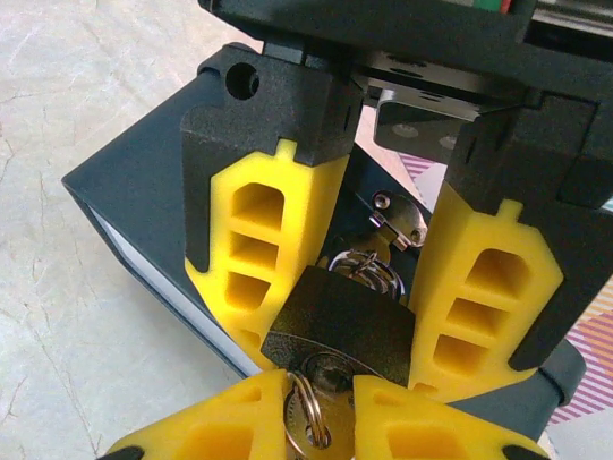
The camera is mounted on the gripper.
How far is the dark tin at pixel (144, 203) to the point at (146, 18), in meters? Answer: 0.342m
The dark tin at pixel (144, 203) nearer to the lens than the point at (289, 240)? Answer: nope
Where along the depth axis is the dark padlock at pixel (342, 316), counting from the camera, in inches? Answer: 3.7in
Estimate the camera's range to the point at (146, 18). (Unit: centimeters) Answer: 40.7cm
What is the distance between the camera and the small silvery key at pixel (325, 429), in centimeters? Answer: 8.7cm
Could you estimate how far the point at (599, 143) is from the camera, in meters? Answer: 0.063m
